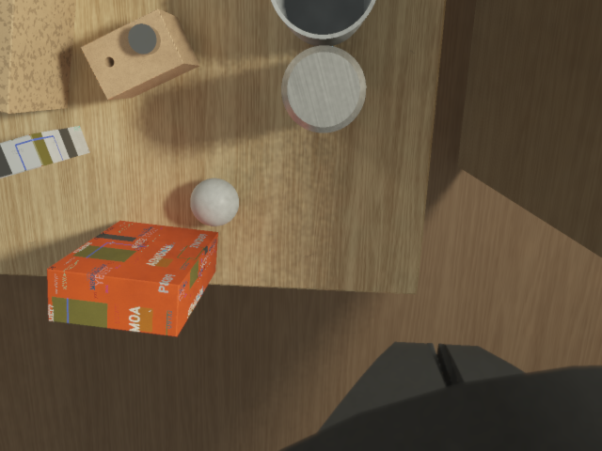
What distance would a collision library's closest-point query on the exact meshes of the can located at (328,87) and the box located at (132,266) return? 13.7 cm
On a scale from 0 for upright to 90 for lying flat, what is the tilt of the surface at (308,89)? 90°
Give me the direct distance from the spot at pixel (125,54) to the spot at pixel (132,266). 16.3 cm
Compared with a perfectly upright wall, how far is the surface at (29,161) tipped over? 90°
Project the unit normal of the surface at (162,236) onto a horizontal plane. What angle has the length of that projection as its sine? 90°
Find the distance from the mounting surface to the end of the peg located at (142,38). 1.0 cm
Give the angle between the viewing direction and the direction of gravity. 16°
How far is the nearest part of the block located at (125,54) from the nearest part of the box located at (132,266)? 11.4 cm
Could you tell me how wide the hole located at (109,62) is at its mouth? 0.8 cm
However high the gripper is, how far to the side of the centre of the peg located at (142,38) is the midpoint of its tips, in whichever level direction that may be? 18.1 cm
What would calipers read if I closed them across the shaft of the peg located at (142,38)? 2.1 cm
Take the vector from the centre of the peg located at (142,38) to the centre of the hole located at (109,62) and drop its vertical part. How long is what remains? 3.4 cm
